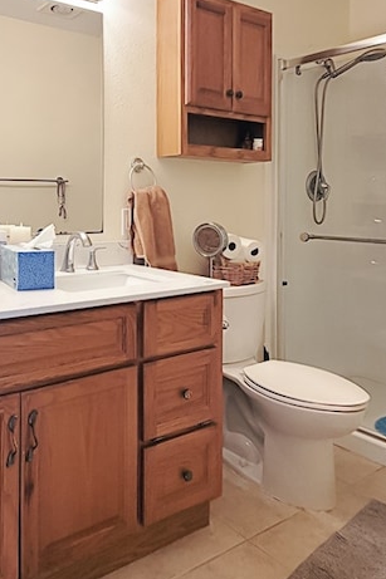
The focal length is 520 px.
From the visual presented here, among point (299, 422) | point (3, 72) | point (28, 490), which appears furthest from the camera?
point (299, 422)

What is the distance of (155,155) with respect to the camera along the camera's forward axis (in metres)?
2.23

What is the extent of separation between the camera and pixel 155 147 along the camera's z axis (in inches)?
87.6

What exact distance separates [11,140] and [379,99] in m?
2.00

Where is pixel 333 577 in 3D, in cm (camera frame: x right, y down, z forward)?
(41, 86, 179)

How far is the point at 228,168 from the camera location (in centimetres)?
256

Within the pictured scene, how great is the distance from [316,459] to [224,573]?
0.57 meters

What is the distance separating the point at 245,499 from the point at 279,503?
0.13 metres

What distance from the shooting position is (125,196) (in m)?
2.15

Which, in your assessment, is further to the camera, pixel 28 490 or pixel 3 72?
pixel 3 72

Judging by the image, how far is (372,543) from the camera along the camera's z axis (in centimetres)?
197

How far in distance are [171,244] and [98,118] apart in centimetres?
60

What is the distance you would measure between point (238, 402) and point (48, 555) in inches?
43.3

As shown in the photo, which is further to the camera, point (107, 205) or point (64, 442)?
point (107, 205)

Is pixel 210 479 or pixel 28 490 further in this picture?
pixel 210 479

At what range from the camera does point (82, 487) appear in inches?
59.7

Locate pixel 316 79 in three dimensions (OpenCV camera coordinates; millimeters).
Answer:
(657, -1155, 2812)

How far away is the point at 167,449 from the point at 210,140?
1.41 m

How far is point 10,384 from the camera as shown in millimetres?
1312

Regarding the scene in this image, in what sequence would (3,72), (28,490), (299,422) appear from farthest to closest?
(299,422), (3,72), (28,490)

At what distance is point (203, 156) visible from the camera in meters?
2.21

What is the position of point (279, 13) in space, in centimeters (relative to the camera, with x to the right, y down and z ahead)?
(46, -148, 268)

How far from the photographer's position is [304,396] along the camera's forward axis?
2023mm
